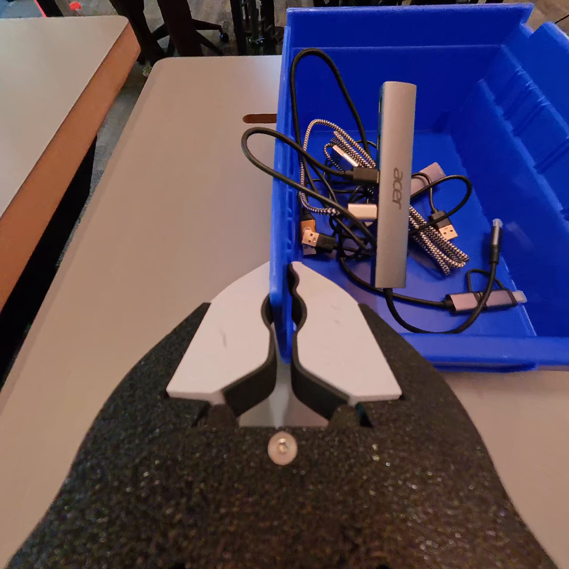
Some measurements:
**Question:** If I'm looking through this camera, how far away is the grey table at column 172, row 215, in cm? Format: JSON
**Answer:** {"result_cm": 24.5}

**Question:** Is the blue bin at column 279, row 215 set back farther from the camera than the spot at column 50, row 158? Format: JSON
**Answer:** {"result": false}

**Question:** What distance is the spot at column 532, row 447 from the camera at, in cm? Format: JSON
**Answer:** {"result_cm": 15.5}

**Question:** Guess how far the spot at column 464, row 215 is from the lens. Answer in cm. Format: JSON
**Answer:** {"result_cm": 23.5}

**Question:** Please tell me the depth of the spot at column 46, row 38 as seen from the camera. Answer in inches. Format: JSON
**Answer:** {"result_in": 12.5}

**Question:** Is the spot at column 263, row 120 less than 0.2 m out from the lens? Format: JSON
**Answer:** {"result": false}

